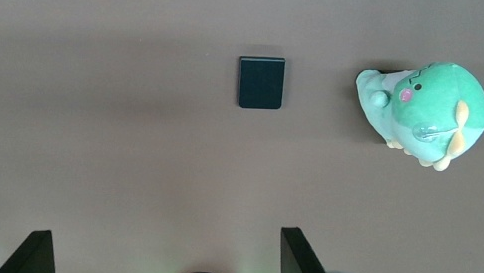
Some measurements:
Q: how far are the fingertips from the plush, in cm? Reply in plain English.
Around 41.2 cm, I'd say.
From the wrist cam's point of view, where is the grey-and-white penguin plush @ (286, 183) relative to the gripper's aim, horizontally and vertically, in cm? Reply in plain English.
I don't see any grey-and-white penguin plush in this image.
